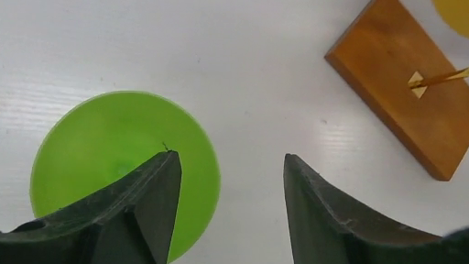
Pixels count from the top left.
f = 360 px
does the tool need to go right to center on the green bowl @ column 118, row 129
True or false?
false
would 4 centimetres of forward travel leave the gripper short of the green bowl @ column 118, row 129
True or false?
false
